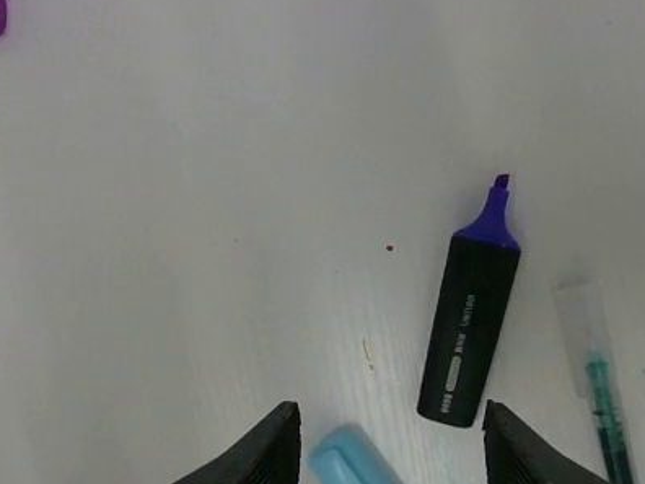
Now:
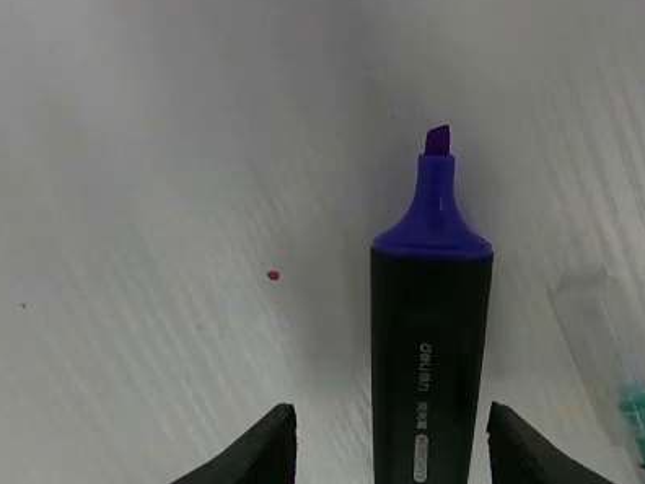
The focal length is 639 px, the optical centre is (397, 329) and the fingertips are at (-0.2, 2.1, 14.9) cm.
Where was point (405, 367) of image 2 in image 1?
[455, 312]
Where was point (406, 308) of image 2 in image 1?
[465, 271]
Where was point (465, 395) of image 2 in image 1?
[489, 335]
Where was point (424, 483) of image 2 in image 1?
[452, 392]
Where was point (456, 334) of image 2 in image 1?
[491, 295]
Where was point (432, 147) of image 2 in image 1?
[498, 183]
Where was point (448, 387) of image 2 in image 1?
[481, 326]
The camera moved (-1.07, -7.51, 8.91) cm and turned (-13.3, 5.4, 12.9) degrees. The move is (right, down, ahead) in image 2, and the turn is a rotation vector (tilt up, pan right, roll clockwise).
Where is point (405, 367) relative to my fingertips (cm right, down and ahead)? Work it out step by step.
Same point in image 1: (455, 312)
Lens distortion: small
With the camera's turn undone = (455, 312) rotated by (13.3, -5.4, -12.9) degrees = (373, 155)
Shift in y = 155 - 367 = -212 px
Pixels from centre = 155 - 329 = -174 px
Depth = (focal length × move down - pixels from centre × move ahead) / shift = (639 × (-7.51) - (-174) × 8.91) / (-212) = (-4798.89 - (-1550.34)) / (-212) = -3248.55 / (-212) = 15.3 cm
Right of the camera = (x - centre x) × depth / focal length = (405 - 397) × 15.3 / 639 = 0.2 cm
Down from the camera = (y - centre y) × depth / focal length = (367 - 329) × 15.3 / 639 = 0.9 cm
Offset = (right, down, depth) - fingertips = (0.2, 0.9, 15.3) - (-0.2, 2.1, 14.9) = (0.4, -1.2, 0.4) cm
Between the fingers? maybe
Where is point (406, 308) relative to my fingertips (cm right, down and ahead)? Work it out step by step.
Same point in image 1: (465, 271)
Lens distortion: small
With the camera's turn undone = (465, 271) rotated by (13.3, -5.4, -12.9) degrees = (374, 109)
Shift in y = 109 - 308 = -199 px
Pixels from centre = 109 - 329 = -220 px
Depth = (focal length × move down - pixels from centre × move ahead) / shift = (639 × (-7.51) - (-220) × 8.91) / (-199) = (-4798.89 - (-1960.2)) / (-199) = -2838.69 / (-199) = 14.3 cm
Right of the camera = (x - centre x) × depth / focal length = (406 - 397) × 14.3 / 639 = 0.2 cm
Down from the camera = (y - centre y) × depth / focal length = (308 - 329) × 14.3 / 639 = -0.5 cm
Offset = (right, down, depth) - fingertips = (0.2, -0.5, 14.3) - (-0.2, 2.1, 14.9) = (0.4, -2.6, -0.6) cm
Between the fingers? no
